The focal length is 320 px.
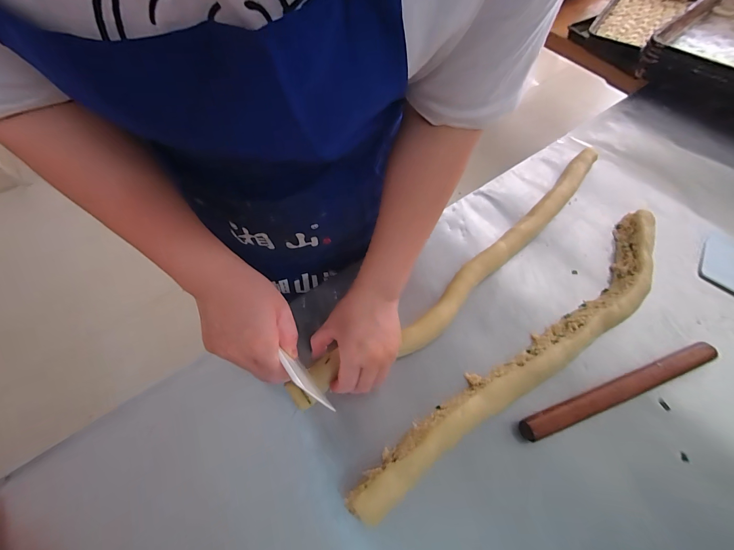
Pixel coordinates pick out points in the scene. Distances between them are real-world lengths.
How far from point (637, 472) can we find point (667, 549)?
0.311 ft

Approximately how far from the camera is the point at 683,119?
692 millimetres

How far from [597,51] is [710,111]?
922 millimetres

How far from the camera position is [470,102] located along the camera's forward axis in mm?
271

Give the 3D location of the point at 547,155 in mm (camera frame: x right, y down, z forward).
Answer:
(359, -237, 624)

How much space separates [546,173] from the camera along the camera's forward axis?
600 mm

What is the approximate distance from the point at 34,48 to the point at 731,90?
109.2 cm

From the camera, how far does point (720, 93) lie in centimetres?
67.1

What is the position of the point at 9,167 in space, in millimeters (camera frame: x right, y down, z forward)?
(-1852, -559, 1631)

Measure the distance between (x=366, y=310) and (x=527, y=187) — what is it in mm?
429

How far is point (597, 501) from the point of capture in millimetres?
524

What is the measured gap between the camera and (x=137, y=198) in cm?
27.4

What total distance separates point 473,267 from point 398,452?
26.7cm

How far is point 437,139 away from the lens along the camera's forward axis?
12.55 inches

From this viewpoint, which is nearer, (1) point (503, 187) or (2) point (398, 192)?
(2) point (398, 192)

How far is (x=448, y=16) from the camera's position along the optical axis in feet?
0.60

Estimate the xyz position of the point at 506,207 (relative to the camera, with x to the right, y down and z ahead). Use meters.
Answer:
(0.249, -0.122, 0.564)

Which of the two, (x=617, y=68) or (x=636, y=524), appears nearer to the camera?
(x=636, y=524)

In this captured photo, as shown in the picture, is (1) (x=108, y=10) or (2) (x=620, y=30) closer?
(1) (x=108, y=10)

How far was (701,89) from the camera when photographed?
689 millimetres

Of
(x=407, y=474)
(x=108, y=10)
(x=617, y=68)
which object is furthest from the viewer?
(x=617, y=68)

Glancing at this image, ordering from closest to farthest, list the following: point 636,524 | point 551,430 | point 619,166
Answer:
point 551,430 < point 636,524 < point 619,166

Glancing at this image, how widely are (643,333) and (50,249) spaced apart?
2.66 m
